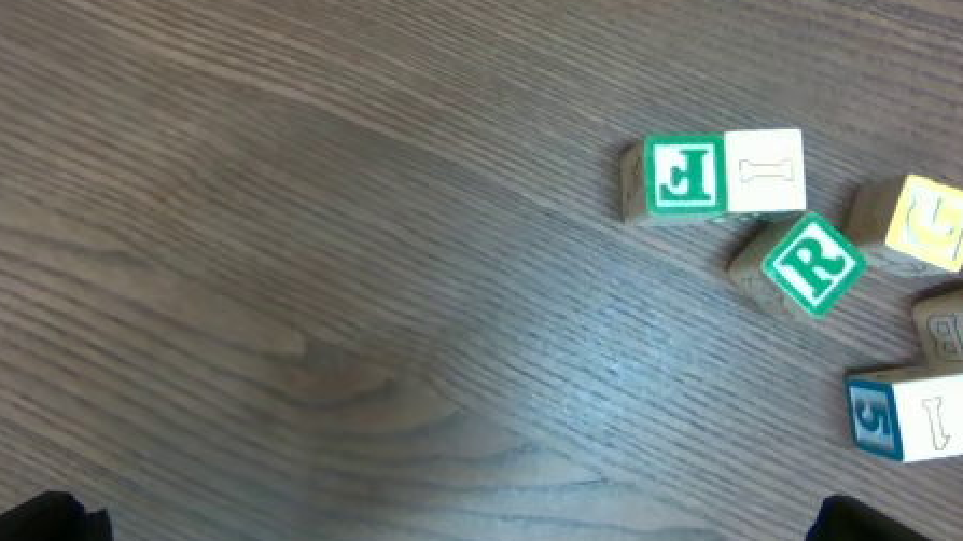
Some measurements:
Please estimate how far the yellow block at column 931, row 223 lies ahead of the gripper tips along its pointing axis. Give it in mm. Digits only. 169
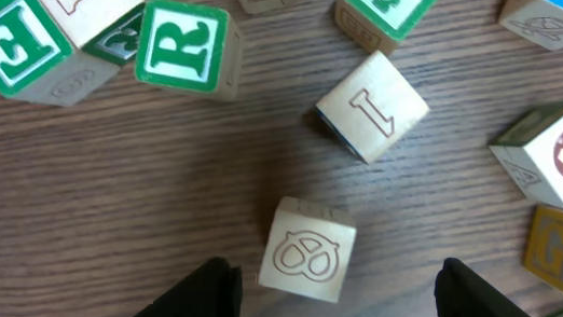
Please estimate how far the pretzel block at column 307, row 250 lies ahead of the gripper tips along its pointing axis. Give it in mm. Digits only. 27
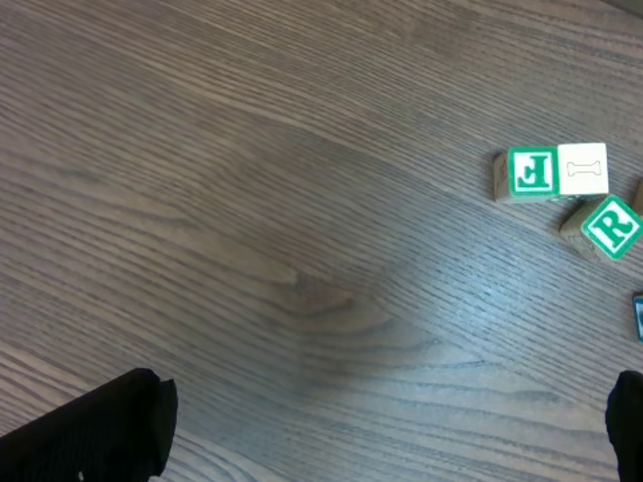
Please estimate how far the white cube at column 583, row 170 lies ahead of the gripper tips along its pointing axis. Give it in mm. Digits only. 179
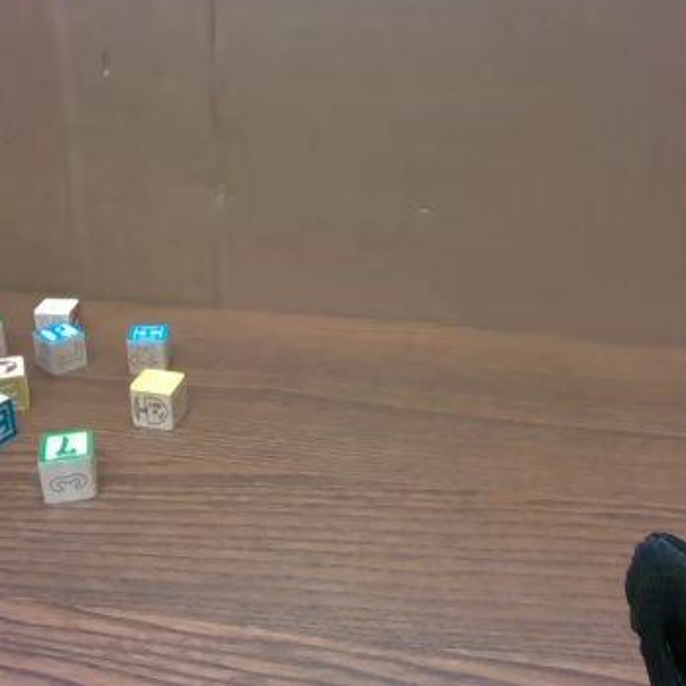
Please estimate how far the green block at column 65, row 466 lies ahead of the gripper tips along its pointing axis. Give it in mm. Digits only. 229
